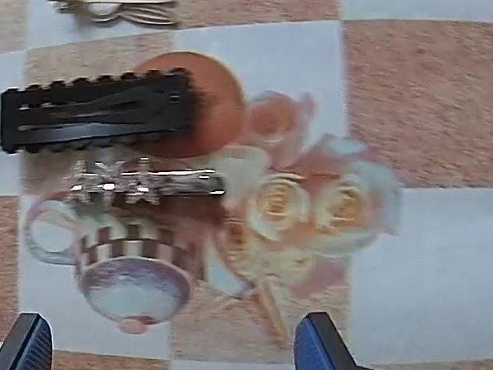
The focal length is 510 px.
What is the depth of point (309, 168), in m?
0.18
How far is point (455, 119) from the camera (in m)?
0.17
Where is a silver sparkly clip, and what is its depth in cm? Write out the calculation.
Location: (108, 181)
Opposite edges: (68, 182), (222, 179)
Span in the image = √((222 - 68)² + (182 - 179)²) = 154 px
Real span ≈ 6.1 cm
Distance = focal length · real span / span in the image = 510 · 6.1 / 154 = 20.2 cm
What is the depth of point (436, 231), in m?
0.17
